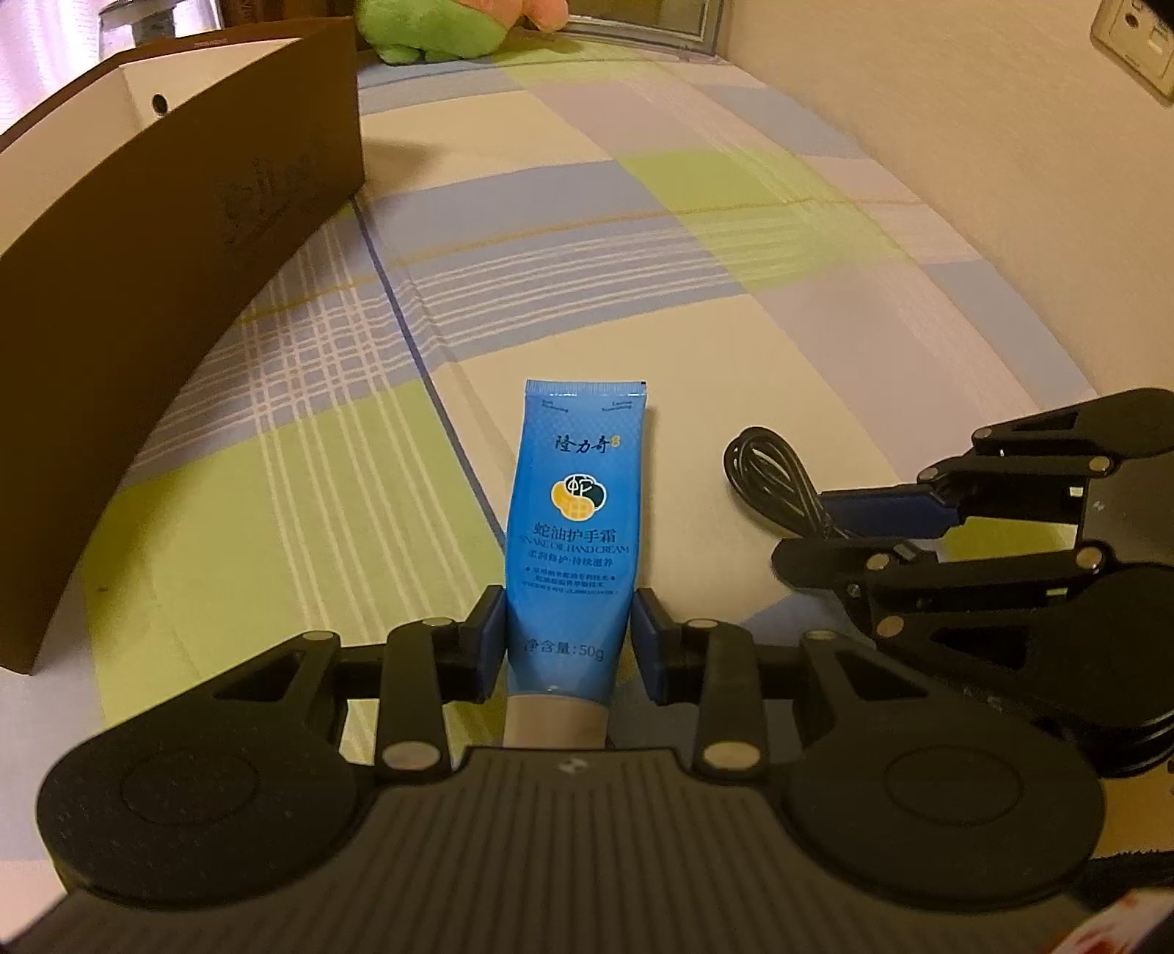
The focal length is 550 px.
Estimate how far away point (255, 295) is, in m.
0.24
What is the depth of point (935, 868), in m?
0.04
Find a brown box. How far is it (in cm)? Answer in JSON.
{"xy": [169, 294], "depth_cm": 17.7}
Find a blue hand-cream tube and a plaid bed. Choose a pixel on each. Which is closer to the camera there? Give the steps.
Blue hand-cream tube: pixel (577, 529), depth ≈ 16.3 cm
Plaid bed: pixel (734, 309), depth ≈ 26.4 cm
Compare the depths: 16.3 < 26.4
Answer: blue hand-cream tube
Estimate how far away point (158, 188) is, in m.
0.14
